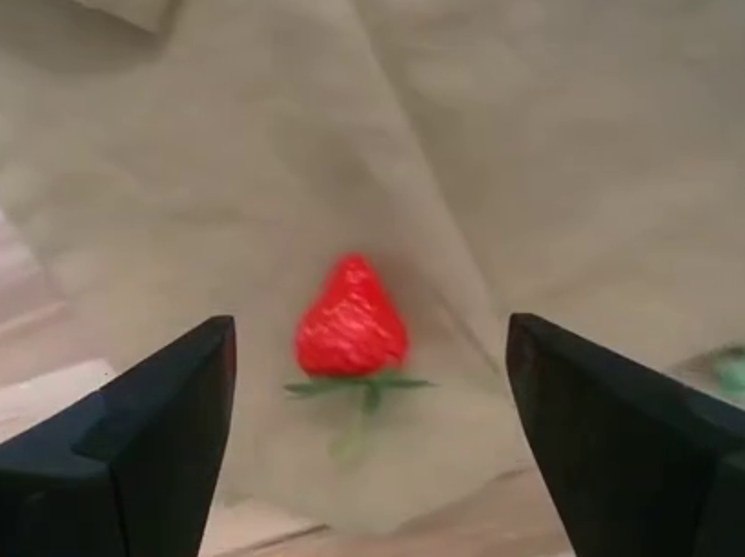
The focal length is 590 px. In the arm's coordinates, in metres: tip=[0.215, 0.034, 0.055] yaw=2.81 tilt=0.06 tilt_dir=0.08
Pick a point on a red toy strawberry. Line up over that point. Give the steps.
Red toy strawberry: pixel (350, 334)
Spot straight below the gripper: (373, 221)
Error right in the picture ≈ -0.006 m
Error up in the picture ≈ -0.025 m
Picture right, in the arm's axes = (cos(yaw), sin(yaw)) = (cos(2.81), sin(2.81)) = (-0.946, 0.326)
Picture up, in the arm's axes = (-sin(yaw), cos(yaw)) = (-0.326, -0.946)
Move = error right × picture right + error up × picture up = -0.006 × (-0.946, 0.326) + (-0.025) × (-0.326, -0.946) = (0.014, 0.022) m
Goal = tip + move = (0.215, 0.034) + (0.014, 0.022) = (0.229, 0.056) m
Length of the move = √(0.014² + 0.022²) = 0.026 m
Lined up to begin with (within 0.02 m)? 0.026 ≥ 0.02, so no
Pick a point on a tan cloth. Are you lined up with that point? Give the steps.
Tan cloth: pixel (536, 101)
Spot straight below the gripper: (373, 221)
Error right in the picture ≈ 0.043 m
Error up in the picture ≈ 0.033 m
Picture right, in the arm's axes = (cos(yaw), sin(yaw)) = (cos(2.81), sin(2.81)) = (-0.946, 0.326)
Picture up, in the arm's axes = (-sin(yaw), cos(yaw)) = (-0.326, -0.946)
Move = error right × picture right + error up × picture up = 0.043 × (-0.946, 0.326) + 0.033 × (-0.326, -0.946) = (-0.051, -0.017) m
Goal = tip + move = (0.215, 0.034) + (-0.051, -0.017) = (0.164, 0.017) m
Length of the move = √((-0.051)² + (-0.017)²) = 0.054 m
Lined up (within 0.02 m)? 0.054 ≥ 0.02, so no
